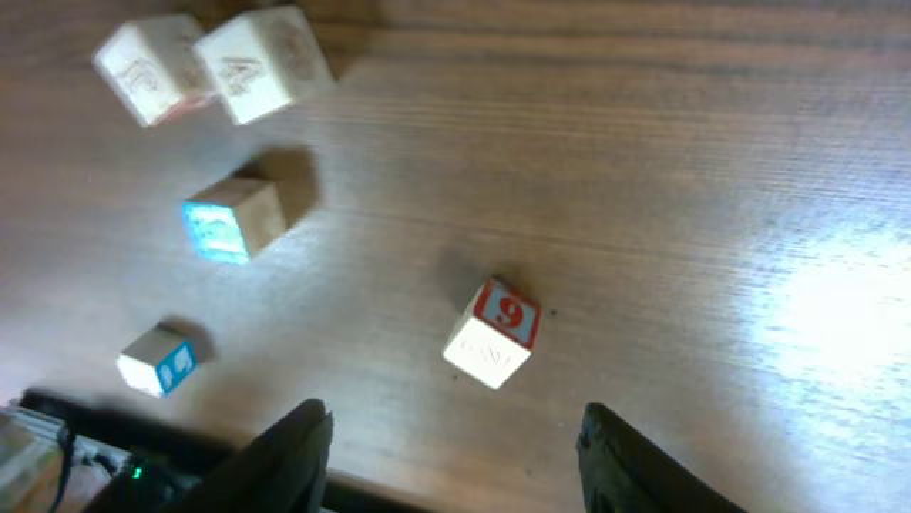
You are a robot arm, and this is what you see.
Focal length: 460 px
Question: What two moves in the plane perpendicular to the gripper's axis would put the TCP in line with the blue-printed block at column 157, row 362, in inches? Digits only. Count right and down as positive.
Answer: [-7.6, 4.6]

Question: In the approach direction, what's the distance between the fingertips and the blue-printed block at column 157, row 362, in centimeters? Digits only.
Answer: 17.0

